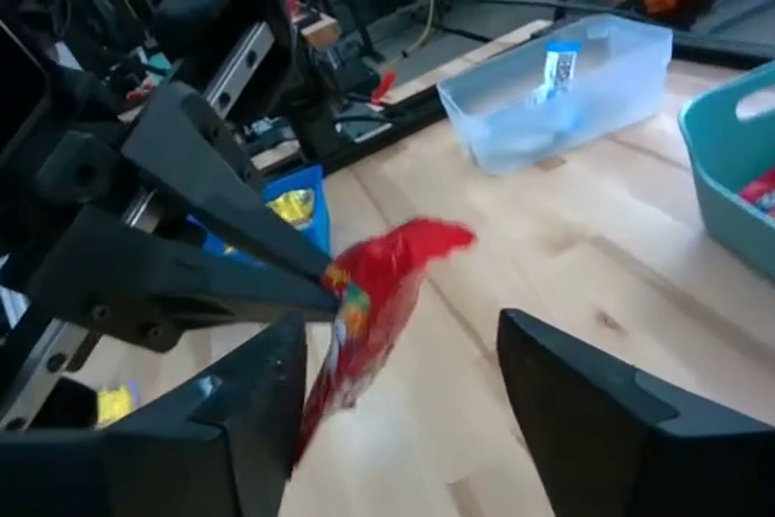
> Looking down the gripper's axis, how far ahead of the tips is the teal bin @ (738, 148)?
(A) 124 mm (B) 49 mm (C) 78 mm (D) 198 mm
(D)
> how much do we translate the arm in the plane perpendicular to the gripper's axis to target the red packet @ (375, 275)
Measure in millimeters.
left 10 mm, up 14 mm
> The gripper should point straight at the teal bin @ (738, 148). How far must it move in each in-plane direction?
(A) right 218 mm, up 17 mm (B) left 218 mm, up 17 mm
(A)
